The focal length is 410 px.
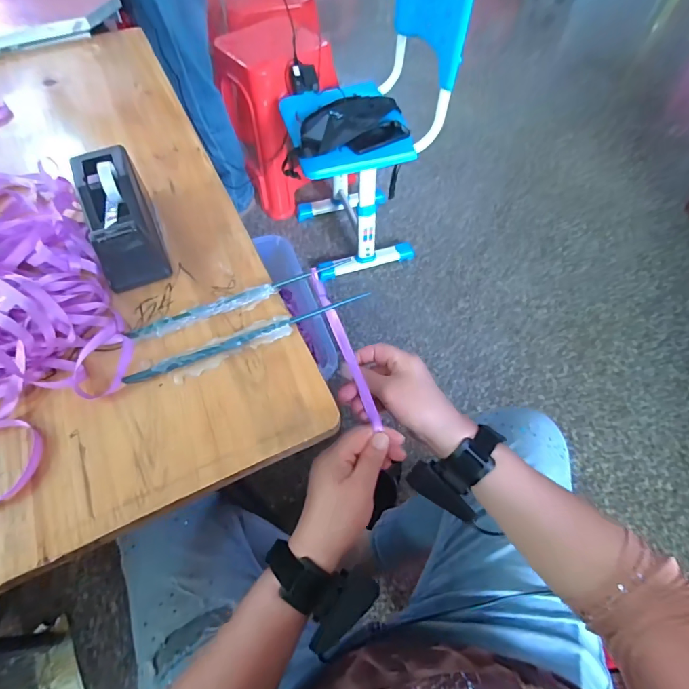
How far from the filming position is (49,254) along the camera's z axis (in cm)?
38.4

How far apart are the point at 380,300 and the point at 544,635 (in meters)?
0.968

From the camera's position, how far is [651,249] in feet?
4.465

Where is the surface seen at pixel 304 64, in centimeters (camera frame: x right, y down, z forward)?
(-11.6, -80.1, 117.9)

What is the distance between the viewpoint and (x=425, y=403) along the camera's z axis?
413 mm

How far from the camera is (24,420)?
35.1 centimetres

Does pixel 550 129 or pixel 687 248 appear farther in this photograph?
pixel 550 129

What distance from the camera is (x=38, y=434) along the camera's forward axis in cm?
34.4

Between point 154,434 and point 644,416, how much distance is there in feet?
3.908

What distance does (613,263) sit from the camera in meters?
1.333

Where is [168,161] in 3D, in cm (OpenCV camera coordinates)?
(-23.1, -24.0, 53.9)

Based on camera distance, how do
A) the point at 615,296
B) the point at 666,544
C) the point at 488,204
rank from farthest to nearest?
the point at 488,204 → the point at 615,296 → the point at 666,544

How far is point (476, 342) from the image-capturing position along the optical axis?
1.209m

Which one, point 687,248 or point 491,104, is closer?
point 687,248

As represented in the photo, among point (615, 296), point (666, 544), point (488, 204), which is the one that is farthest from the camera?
point (488, 204)

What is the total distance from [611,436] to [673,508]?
7.65 inches

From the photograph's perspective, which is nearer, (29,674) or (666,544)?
(29,674)

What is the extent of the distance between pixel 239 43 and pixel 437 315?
3.235 ft

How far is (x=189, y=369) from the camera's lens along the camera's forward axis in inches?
14.52

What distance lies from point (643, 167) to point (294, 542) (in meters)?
1.931

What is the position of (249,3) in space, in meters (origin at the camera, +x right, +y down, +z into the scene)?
(-0.325, -1.163, 1.404)

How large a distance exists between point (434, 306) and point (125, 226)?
1023mm

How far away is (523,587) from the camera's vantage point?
460 mm
